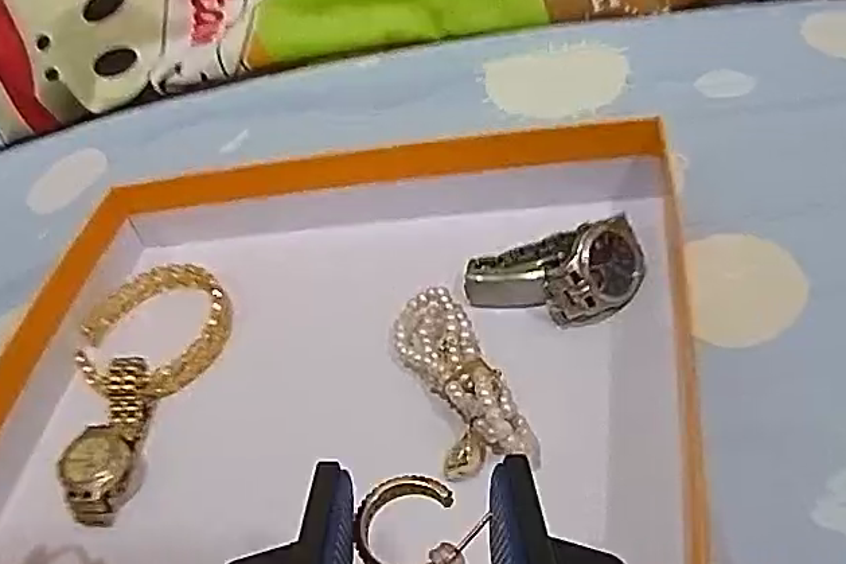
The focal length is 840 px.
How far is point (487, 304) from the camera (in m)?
0.25
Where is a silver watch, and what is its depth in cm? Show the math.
Pixel: (587, 269)
Opposite edges: (482, 306), (643, 254)
Span in pixels = √((643 - 482)² + (306 - 254)²) = 169 px
True span ≈ 5.1 cm
Depth = focal length · true span / span in pixels = 840 · 5.1 / 169 = 25.3 cm
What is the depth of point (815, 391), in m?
0.20
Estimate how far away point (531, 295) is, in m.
0.25
